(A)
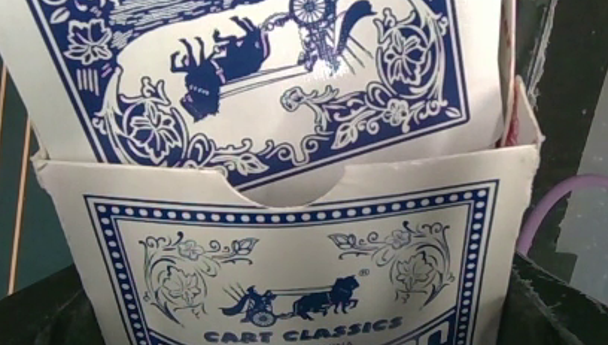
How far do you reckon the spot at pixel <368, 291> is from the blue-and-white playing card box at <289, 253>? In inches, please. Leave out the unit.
0.5
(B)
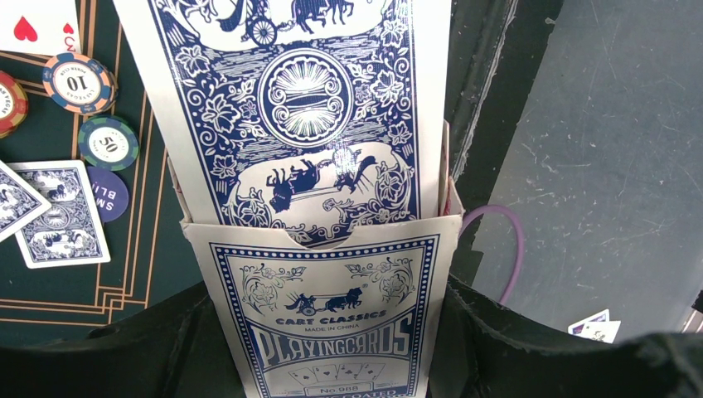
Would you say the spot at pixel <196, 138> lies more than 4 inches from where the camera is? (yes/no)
No
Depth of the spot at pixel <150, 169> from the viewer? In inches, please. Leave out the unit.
11.4
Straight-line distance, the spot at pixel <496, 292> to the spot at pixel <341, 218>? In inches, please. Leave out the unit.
14.9
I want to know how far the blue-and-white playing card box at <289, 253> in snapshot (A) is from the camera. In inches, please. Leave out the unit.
3.4
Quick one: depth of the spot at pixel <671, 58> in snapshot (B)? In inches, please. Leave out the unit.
14.8
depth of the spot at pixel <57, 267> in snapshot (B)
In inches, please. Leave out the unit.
11.6
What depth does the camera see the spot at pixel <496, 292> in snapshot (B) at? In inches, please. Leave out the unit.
16.3
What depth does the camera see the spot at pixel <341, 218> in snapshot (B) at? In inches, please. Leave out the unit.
3.5
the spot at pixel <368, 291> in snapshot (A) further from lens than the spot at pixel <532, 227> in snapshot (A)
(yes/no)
No
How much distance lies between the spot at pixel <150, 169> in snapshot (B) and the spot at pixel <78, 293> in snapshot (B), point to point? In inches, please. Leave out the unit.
5.1
